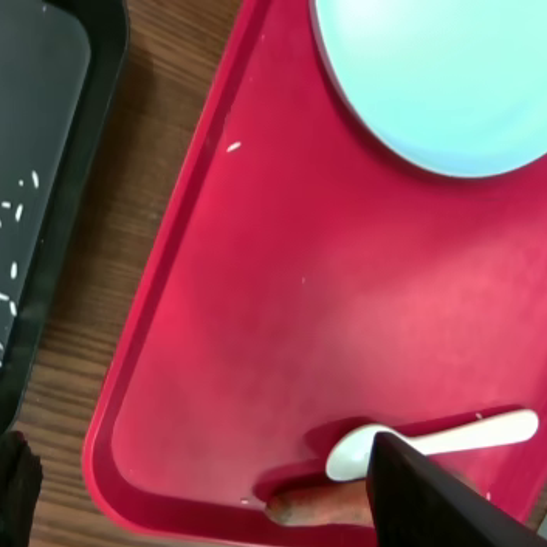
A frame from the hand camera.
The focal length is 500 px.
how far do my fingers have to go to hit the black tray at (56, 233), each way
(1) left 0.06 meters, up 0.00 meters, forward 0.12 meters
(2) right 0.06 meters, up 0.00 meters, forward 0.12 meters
1

